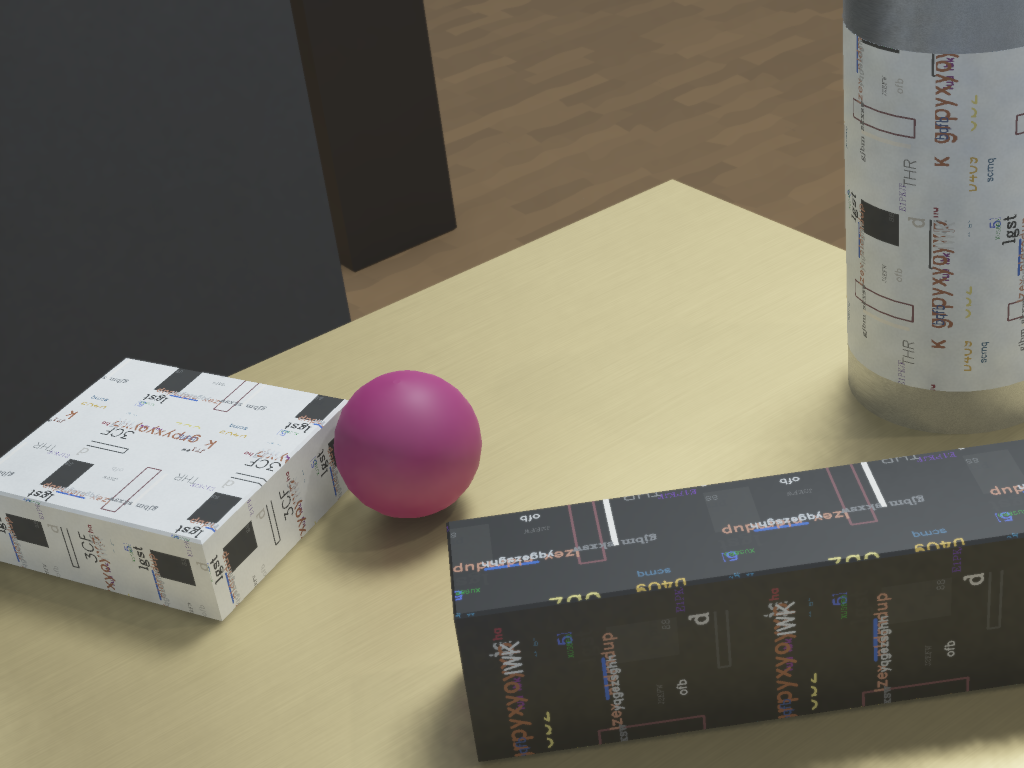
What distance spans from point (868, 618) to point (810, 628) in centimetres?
1.4

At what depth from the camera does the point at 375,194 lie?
2.075 m

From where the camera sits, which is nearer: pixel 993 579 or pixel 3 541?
pixel 993 579

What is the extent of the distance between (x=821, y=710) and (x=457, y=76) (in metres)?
2.316

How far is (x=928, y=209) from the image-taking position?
459 millimetres

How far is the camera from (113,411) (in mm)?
508

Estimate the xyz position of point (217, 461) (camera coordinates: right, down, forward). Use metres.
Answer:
(-0.084, 0.022, 0.477)

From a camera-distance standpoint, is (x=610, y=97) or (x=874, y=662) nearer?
(x=874, y=662)

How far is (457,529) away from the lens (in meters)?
0.406

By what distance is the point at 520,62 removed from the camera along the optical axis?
8.735 ft

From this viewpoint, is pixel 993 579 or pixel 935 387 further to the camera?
pixel 935 387

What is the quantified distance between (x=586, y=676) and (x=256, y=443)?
5.51 inches

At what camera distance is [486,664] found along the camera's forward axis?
38.6 centimetres

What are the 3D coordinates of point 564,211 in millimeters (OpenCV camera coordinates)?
(68, -225, 2184)

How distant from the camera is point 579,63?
2.629 m

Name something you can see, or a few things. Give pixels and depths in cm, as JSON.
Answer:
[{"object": "ball", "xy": [407, 444], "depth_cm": 46.4}]

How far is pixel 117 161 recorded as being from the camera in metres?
0.880

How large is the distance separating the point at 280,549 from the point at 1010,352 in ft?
0.711
